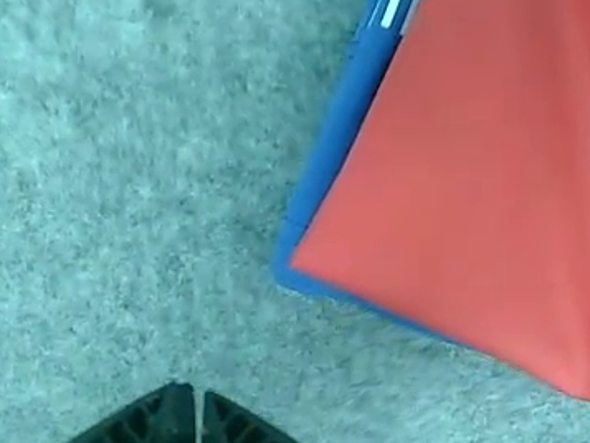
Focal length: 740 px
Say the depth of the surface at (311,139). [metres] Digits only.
0.240

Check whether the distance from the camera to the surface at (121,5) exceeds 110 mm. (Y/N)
Y

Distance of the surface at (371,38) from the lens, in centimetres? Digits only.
21.4

